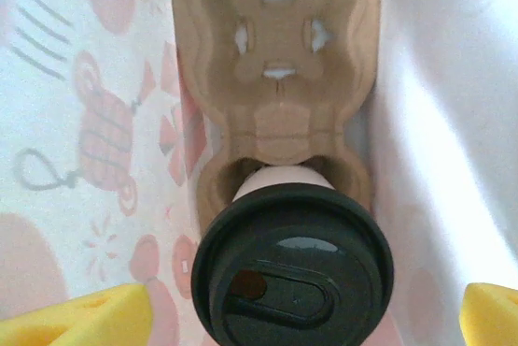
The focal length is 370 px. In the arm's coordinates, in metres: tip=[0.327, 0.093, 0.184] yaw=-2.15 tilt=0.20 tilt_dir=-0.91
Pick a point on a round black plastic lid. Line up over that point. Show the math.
Round black plastic lid: pixel (291, 284)
Spot straight below the gripper: (296, 223)
Error right in the picture ≈ -0.002 m
Error up in the picture ≈ -0.028 m
Picture right, in the arm's axes = (cos(yaw), sin(yaw)) = (cos(-2.15), sin(-2.15)) = (-0.547, -0.837)
Picture up, in the arm's axes = (-sin(yaw), cos(yaw)) = (0.837, -0.547)
Move = error right × picture right + error up × picture up = -0.002 × (-0.547, -0.837) + (-0.028) × (0.837, -0.547) = (-0.022, 0.017) m
Goal = tip + move = (0.327, 0.093) + (-0.022, 0.017) = (0.305, 0.110) m
Length of the move = √((-0.022)² + 0.017²) = 0.028 m
Lined up to begin with (within 0.02 m)? 0.028 ≥ 0.02, so no
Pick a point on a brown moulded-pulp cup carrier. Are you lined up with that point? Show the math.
Brown moulded-pulp cup carrier: pixel (275, 78)
Spot straight below the gripper: (296, 223)
Error right in the picture ≈ -0.007 m
Error up in the picture ≈ 0.051 m
Picture right, in the arm's axes = (cos(yaw), sin(yaw)) = (cos(-2.15), sin(-2.15)) = (-0.547, -0.837)
Picture up, in the arm's axes = (-sin(yaw), cos(yaw)) = (0.837, -0.547)
Move = error right × picture right + error up × picture up = -0.007 × (-0.547, -0.837) + 0.051 × (0.837, -0.547) = (0.047, -0.022) m
Goal = tip + move = (0.327, 0.093) + (0.047, -0.022) = (0.374, 0.071) m
Length of the move = √(0.047² + (-0.022)²) = 0.052 m
Lined up (within 0.02 m)? 0.052 ≥ 0.02, so no
